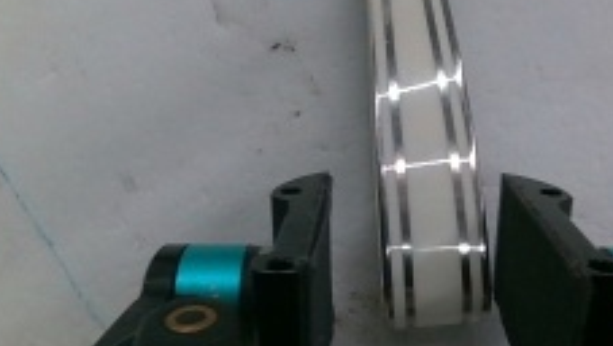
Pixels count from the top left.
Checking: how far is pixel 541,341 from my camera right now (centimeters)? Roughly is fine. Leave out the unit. 8
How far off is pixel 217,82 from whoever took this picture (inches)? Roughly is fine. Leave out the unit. 5
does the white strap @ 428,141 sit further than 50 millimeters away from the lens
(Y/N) Y.
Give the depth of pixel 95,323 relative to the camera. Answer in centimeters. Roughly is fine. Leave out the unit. 12
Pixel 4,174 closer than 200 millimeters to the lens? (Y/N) Y.
